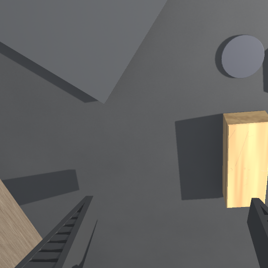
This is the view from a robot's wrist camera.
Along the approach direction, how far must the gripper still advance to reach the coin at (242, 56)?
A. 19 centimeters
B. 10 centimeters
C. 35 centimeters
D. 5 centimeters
D.

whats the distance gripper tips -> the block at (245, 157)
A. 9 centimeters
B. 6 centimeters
B.

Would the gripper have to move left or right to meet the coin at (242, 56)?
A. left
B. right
B.

